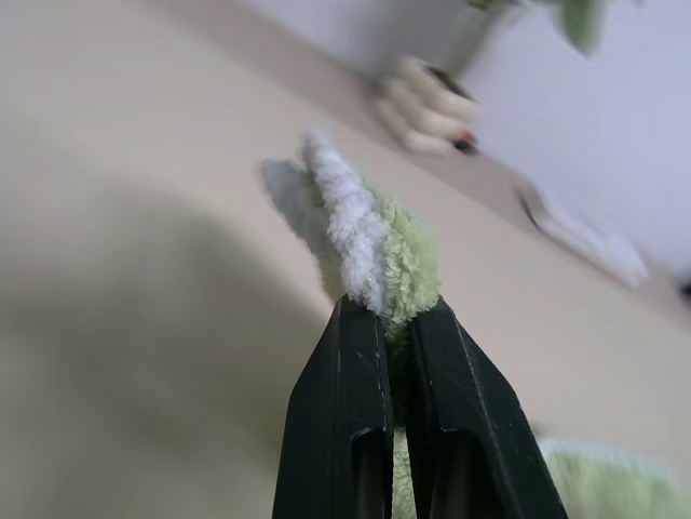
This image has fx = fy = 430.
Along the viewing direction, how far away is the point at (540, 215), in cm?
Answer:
About 55.8 cm.
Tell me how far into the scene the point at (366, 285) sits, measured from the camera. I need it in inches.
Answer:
About 3.0 in.
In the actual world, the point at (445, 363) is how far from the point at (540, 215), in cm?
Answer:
About 55.3 cm.
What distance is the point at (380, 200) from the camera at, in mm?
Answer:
About 89 mm.
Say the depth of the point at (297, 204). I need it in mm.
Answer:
About 101 mm.
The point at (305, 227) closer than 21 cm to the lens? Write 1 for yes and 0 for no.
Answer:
1
